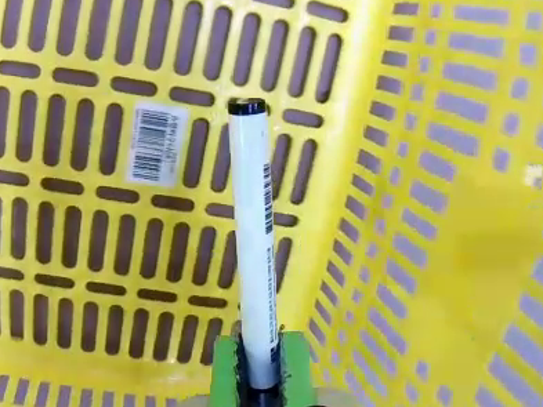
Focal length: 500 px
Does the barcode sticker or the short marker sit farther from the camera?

barcode sticker

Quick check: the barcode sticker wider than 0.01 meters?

Yes

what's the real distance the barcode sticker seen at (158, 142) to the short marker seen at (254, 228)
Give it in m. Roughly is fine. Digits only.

0.12

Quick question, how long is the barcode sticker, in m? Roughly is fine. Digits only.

0.04

